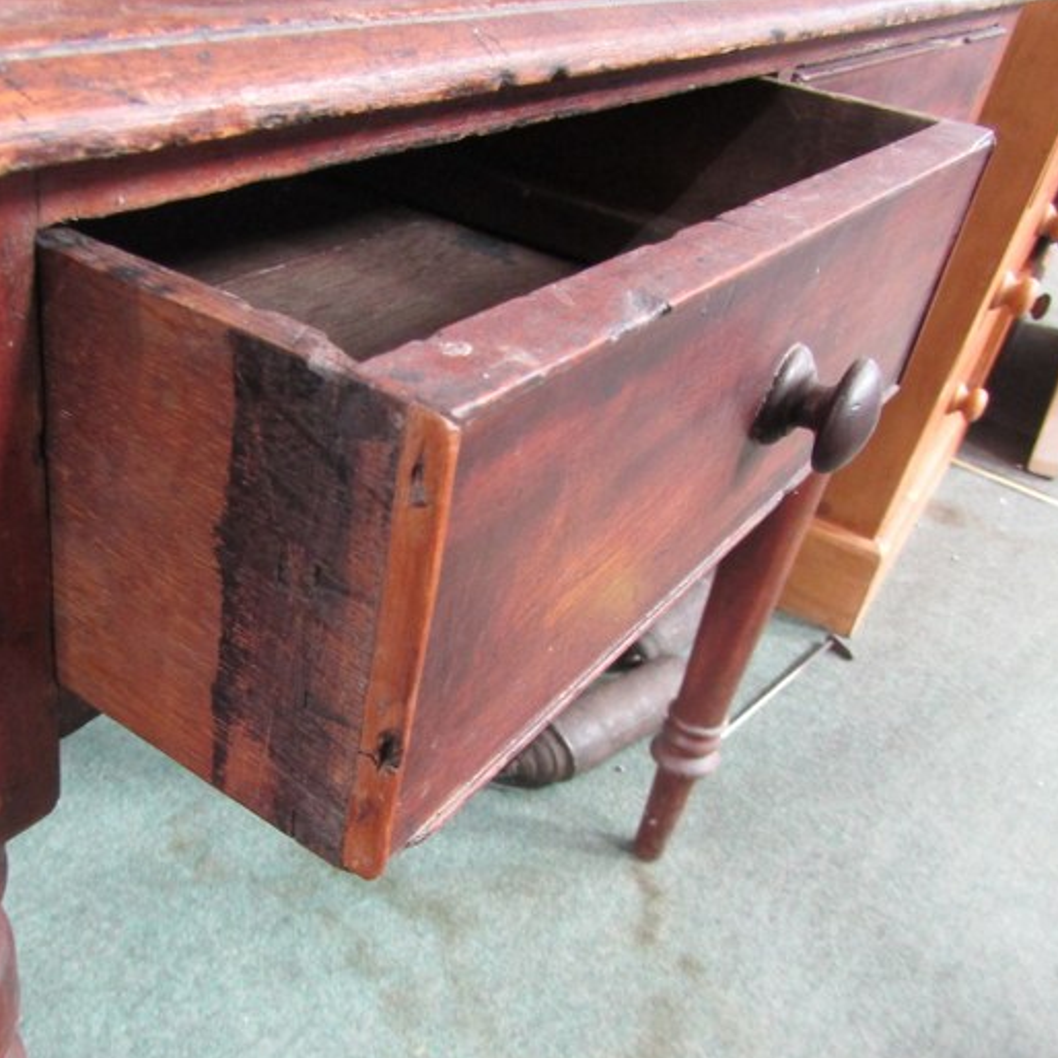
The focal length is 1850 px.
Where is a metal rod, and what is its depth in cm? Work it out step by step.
Position in the image: (787, 680)
Opposite edges: (719, 735), (840, 639)
Span in the image = sqrt((840 - 719)^2 + (735 - 639)^2) = 154 px
True span: about 14.3 cm
Depth = focal length * true span / span in the image = 1850 * 14.3 / 154 = 171.8 cm
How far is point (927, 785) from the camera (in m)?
1.51
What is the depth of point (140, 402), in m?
0.57
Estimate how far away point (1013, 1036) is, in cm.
125.2
